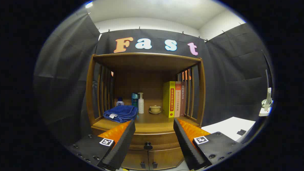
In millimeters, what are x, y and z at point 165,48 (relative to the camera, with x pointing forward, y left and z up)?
(1060, -183, 592)

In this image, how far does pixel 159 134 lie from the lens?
12.31 inches

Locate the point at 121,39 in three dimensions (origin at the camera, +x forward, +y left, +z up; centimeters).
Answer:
(104.9, 47.6, 83.0)

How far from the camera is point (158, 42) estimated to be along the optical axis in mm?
1070

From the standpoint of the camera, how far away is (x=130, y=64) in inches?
19.78

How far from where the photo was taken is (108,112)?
1.431 ft

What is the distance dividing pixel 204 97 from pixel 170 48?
96.1cm

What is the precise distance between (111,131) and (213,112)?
1.354 meters

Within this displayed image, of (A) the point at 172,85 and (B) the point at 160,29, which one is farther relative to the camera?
(B) the point at 160,29

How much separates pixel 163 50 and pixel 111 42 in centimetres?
83.4

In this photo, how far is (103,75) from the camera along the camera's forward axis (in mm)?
500

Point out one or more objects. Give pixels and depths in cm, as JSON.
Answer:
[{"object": "countertop", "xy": [154, 124], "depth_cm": 41.1}]

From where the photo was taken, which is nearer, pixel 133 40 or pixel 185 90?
pixel 185 90

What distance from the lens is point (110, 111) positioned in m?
0.449

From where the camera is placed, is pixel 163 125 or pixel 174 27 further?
pixel 174 27

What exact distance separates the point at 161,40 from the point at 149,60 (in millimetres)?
888

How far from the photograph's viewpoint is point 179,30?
1.192 metres

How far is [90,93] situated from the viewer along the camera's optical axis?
13.19 inches
